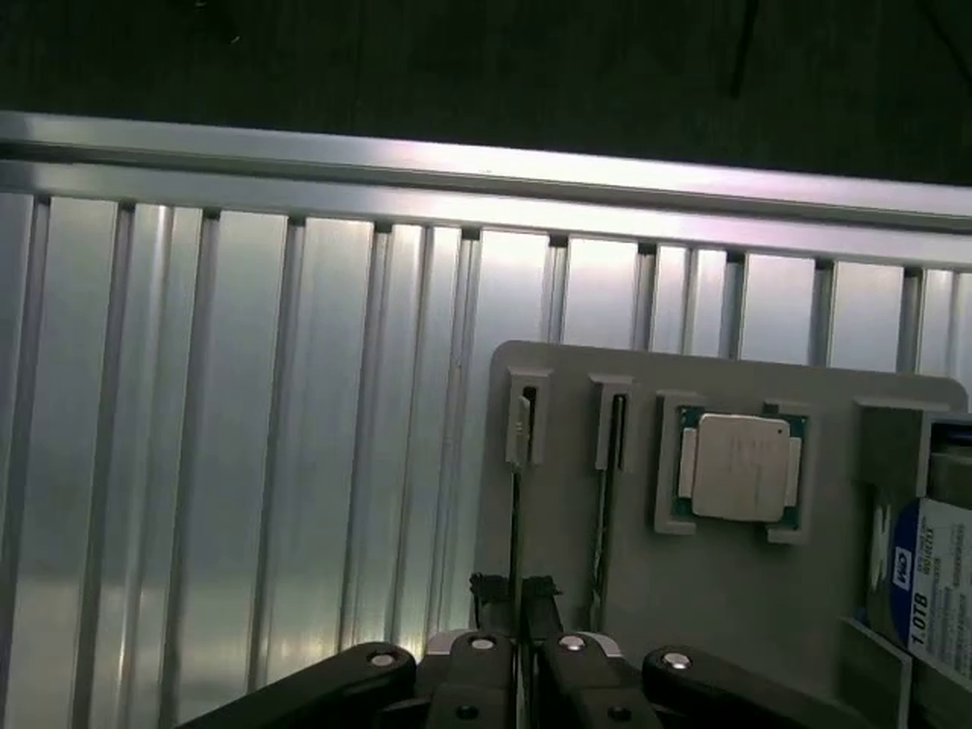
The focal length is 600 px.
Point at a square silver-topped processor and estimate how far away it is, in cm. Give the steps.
Position in the image: (744, 448)
Opposite edges: (736, 520), (745, 416)
Size in pixels = sqrt((745 - 736)^2 + (520 - 416)^2) = 104 px
Physical size: about 4.3 cm
Distance = focal length * physical size / size in pixels = 600 * 4.3 / 104 = 24.8 cm
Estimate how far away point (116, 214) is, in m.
0.271
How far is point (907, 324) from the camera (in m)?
0.267
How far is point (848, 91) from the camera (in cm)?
112.1
